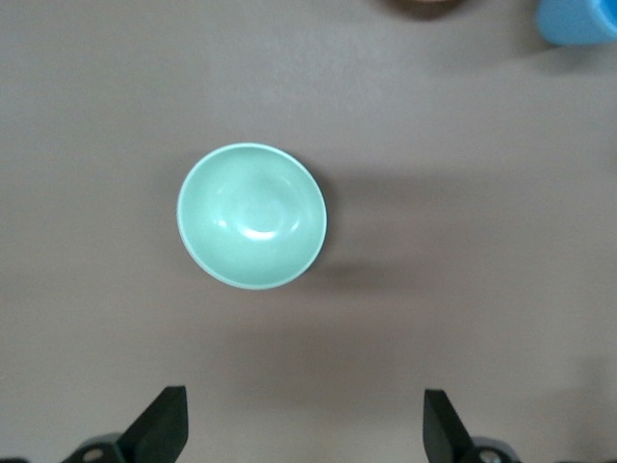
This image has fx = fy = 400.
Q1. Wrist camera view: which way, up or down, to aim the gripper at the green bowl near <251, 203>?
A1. up

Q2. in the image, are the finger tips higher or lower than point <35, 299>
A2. lower

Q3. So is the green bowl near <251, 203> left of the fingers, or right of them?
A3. left

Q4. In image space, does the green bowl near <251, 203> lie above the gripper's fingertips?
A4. yes

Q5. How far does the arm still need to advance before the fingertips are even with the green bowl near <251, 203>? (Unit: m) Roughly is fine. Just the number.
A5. 0.25

